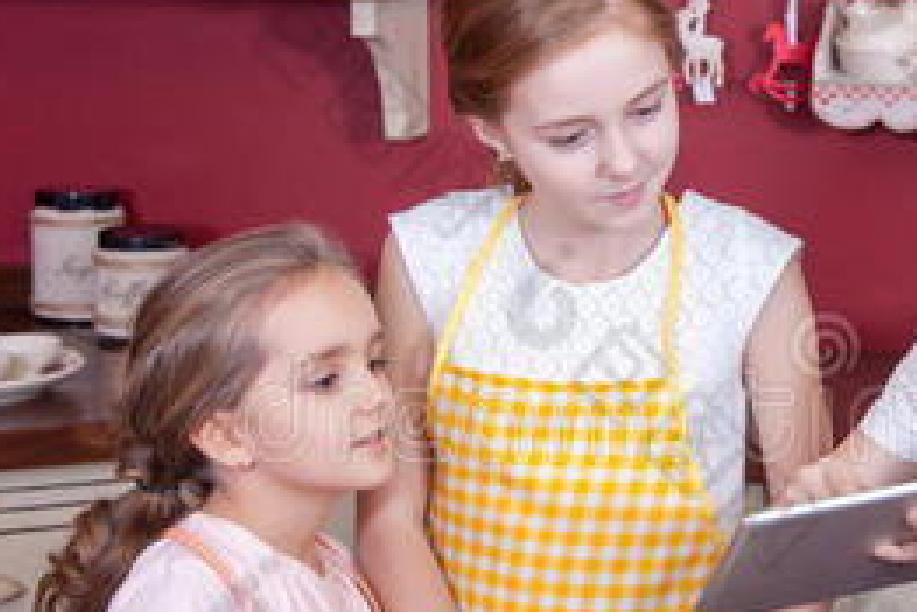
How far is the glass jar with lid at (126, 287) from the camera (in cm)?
290.6
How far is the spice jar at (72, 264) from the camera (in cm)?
303.3
